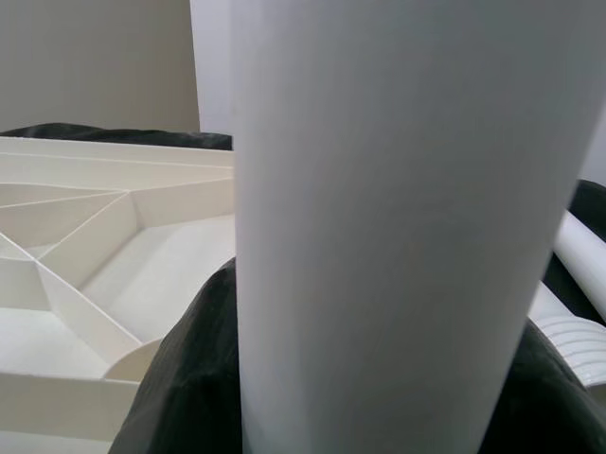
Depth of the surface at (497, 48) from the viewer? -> around 1.5 inches
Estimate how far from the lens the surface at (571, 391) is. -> around 2.3 inches
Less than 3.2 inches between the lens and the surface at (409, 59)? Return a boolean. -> true
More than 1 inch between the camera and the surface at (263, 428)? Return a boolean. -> true
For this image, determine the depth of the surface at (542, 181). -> around 1.8 inches
